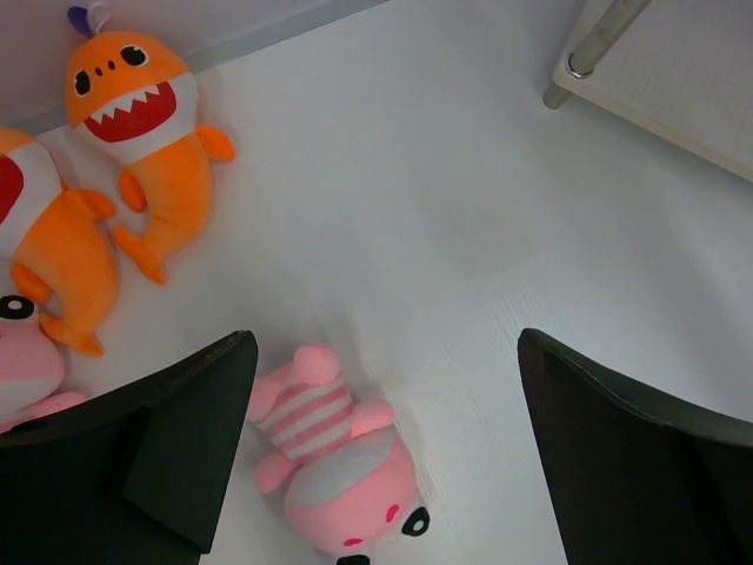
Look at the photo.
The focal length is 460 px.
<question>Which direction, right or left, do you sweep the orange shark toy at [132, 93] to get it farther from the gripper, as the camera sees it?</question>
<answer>left</answer>
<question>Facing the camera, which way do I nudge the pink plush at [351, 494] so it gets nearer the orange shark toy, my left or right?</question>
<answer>right</answer>
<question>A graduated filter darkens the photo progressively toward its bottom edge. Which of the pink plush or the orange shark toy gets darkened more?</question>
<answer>the pink plush</answer>
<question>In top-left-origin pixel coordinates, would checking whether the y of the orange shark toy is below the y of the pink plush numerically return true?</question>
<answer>yes</answer>
